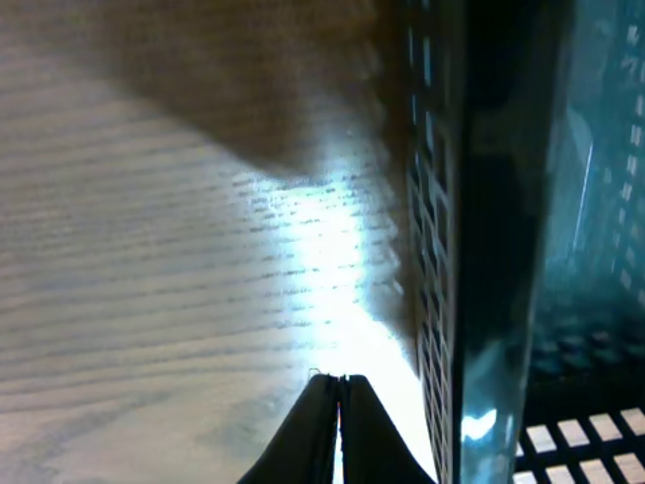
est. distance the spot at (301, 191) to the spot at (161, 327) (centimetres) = 6.9
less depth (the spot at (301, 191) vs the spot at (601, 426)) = spot at (301, 191)
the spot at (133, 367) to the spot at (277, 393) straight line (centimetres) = 5.3
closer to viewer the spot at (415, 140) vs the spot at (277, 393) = spot at (415, 140)
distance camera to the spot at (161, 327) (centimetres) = 14.8
